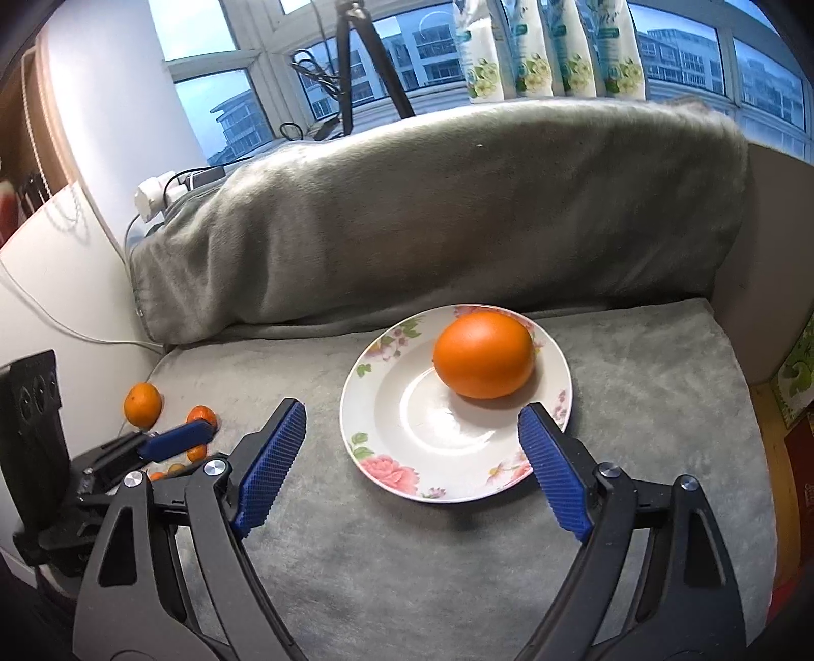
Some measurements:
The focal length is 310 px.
The large round orange fruit seen at column 484, row 352 or the white floral-edged ceramic plate seen at column 425, row 441: which is more compact in the real world?
Answer:
The large round orange fruit
In the camera's frame, what displacement brings the white floral-edged ceramic plate seen at column 425, row 441 to where the large round orange fruit seen at column 484, row 352 is? Give left/right, up/down and forward/back. Measure in millimetres.
Answer:
Right 38 mm / up 73 mm / back 25 mm
